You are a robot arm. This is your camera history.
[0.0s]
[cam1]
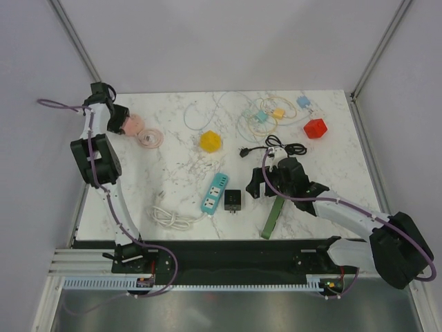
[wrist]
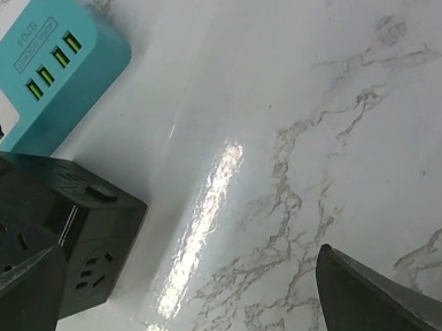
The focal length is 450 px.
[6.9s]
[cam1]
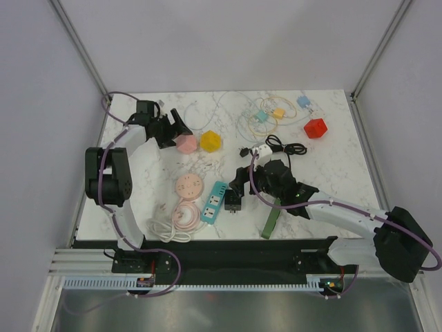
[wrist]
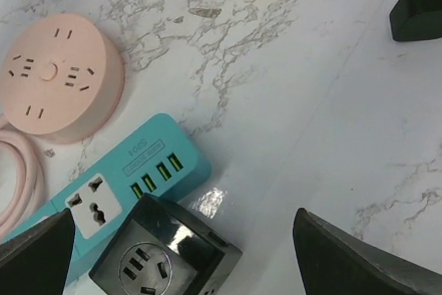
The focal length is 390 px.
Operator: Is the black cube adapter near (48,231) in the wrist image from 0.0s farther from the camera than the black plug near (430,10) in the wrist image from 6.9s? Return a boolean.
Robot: false
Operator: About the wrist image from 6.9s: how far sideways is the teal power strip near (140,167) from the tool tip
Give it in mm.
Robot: 28 mm to the left
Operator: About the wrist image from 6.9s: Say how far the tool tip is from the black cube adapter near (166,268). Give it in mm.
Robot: 69 mm
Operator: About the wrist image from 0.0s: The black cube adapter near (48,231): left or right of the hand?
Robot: left
